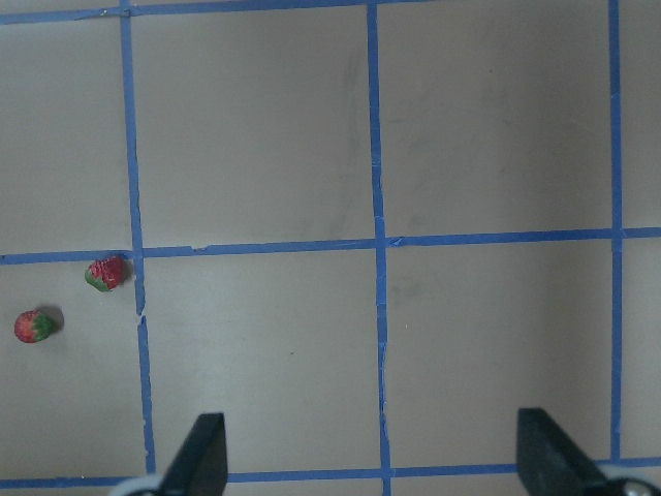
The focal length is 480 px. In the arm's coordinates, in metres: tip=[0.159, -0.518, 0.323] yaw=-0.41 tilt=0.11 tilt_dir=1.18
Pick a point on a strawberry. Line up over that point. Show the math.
Strawberry: at (33, 326)
Where the gripper would land: (348, 307)
Offset right in the picture ≈ -0.303 m
Offset up in the picture ≈ -0.010 m
Picture right, in the arm's axes = (cos(yaw), sin(yaw)) = (cos(-0.41), sin(-0.41)) = (0.917, -0.399)
Picture up, in the arm's axes = (-sin(yaw), cos(yaw)) = (0.399, 0.917)
Move = offset right · picture right + offset up · picture up = -0.303 · (0.917, -0.399) + (-0.010) · (0.399, 0.917) = (-0.282, 0.112) m
Goal = tip + move = (0.159, -0.518) + (-0.282, 0.112) = (-0.123, -0.406) m
Distance to move = √((-0.282)² + 0.112²) = 0.303 m
Lined up to begin with (within 0.02 m)? 0.303 ≥ 0.02, so no
